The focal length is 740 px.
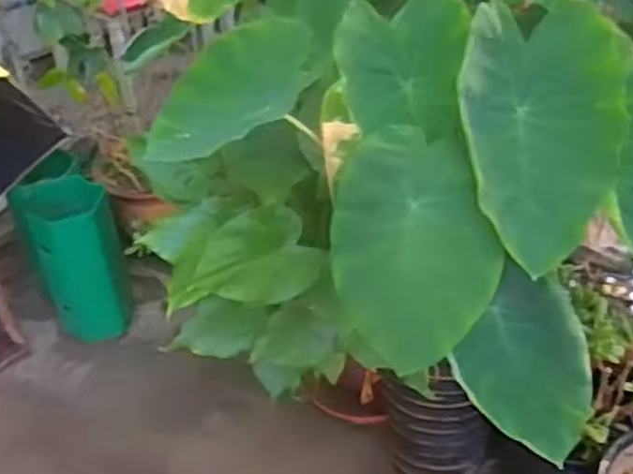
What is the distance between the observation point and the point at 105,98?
217.6 cm

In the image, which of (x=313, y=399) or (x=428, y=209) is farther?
(x=313, y=399)

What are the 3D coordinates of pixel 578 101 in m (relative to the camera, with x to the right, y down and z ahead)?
(0.290, -0.150, 0.824)

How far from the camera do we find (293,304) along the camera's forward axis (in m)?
1.208

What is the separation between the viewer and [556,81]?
0.843 m

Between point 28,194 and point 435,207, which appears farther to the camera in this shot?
point 28,194

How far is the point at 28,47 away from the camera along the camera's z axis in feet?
6.542

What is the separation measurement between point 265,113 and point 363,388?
0.768 m

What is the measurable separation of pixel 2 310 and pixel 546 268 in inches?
57.59

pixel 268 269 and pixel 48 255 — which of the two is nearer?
pixel 268 269

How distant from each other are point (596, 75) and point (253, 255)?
1.842ft

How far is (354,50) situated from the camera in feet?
3.006

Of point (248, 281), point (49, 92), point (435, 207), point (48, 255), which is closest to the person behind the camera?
point (435, 207)

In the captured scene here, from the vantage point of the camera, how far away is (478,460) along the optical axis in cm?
152.2

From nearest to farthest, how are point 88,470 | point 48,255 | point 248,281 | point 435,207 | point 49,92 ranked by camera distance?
point 435,207 < point 248,281 < point 88,470 < point 48,255 < point 49,92

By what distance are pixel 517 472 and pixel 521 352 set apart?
683mm

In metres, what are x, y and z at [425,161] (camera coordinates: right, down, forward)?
(0.118, -0.082, 0.809)

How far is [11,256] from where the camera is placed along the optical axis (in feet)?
6.992

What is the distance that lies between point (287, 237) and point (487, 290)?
424 millimetres

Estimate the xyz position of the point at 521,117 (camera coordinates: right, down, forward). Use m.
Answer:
(0.235, -0.137, 0.851)

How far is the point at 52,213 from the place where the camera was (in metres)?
1.707

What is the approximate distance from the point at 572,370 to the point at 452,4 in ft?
1.524

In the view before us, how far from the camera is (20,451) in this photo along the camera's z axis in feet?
5.332
